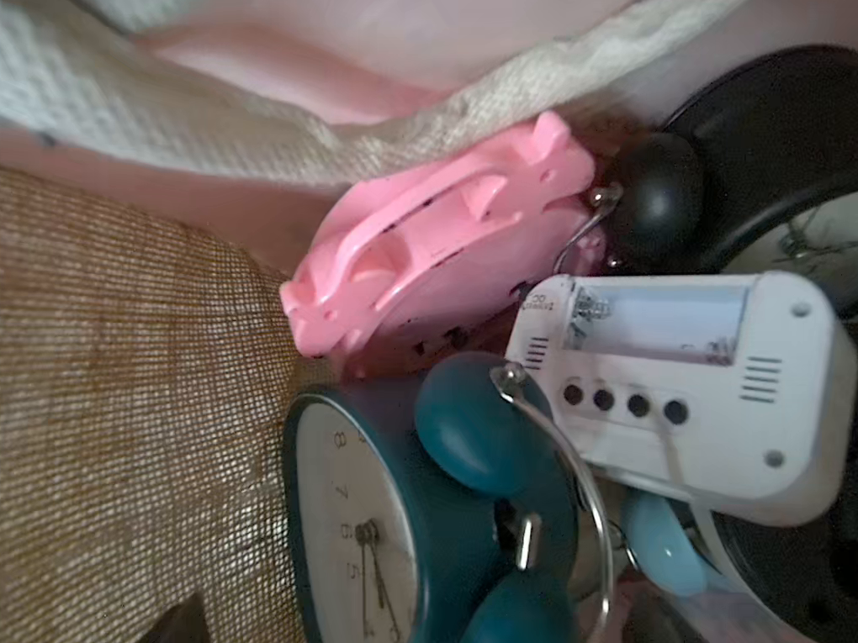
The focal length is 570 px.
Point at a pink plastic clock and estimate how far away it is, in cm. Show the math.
Position in the image: (435, 240)
Edge pixels: (287, 315), (583, 203)
Size in the image = √((583 − 287)² + (315 − 203)²) = 316 px
Physical size ≈ 9.2 cm
Distance = focal length × physical size ÷ size in the image = 570 × 9.2 ÷ 316 = 16.6 cm
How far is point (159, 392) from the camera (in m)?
0.17
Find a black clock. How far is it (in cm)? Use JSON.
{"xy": [834, 198], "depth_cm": 15.5}
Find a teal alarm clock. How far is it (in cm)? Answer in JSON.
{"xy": [430, 489], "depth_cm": 13.5}
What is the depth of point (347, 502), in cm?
15.6
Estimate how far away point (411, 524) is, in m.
0.13
